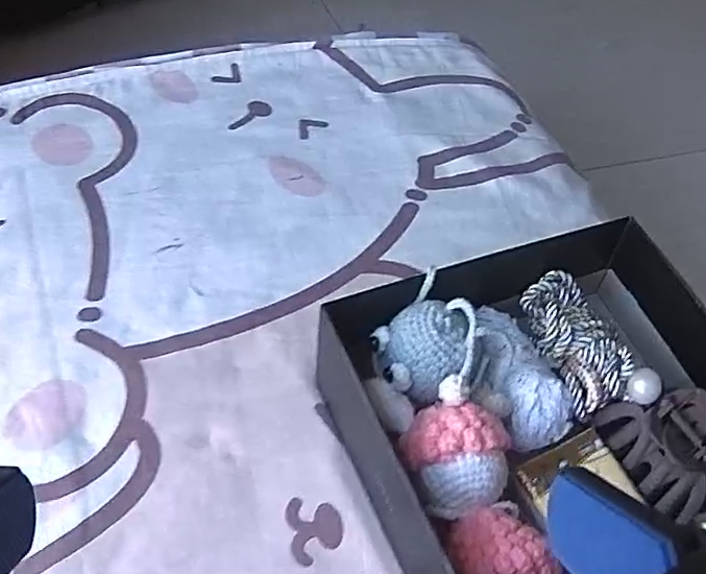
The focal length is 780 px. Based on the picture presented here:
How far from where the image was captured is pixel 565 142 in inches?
33.60

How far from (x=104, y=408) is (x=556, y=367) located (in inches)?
9.59

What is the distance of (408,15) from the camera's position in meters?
1.002

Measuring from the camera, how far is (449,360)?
37.0cm

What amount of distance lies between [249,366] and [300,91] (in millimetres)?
256

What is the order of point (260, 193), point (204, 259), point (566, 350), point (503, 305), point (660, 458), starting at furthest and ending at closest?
point (260, 193), point (204, 259), point (503, 305), point (566, 350), point (660, 458)

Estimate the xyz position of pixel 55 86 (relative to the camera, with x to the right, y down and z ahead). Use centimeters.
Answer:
(-23.3, -16.0, 57.0)

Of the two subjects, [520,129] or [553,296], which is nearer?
[553,296]

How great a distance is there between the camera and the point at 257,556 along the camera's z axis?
35.8 cm

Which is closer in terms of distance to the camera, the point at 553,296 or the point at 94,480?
the point at 94,480

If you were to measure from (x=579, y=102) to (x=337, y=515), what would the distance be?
0.689 m

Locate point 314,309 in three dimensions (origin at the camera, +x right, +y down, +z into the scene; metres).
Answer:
(-0.023, 0.013, 0.456)

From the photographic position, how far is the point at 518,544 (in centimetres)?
32.2

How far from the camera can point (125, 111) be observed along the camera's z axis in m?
0.560

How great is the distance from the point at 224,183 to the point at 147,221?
0.061 meters

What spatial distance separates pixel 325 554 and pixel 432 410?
0.087 metres

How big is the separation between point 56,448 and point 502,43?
2.624ft

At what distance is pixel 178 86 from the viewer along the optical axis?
58.0 centimetres

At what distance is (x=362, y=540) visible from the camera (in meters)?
0.368

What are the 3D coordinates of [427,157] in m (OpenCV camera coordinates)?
(0.054, -0.093, 0.554)

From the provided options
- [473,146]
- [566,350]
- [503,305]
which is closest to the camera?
[566,350]

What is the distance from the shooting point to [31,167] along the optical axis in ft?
1.707

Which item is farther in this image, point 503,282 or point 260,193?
point 260,193
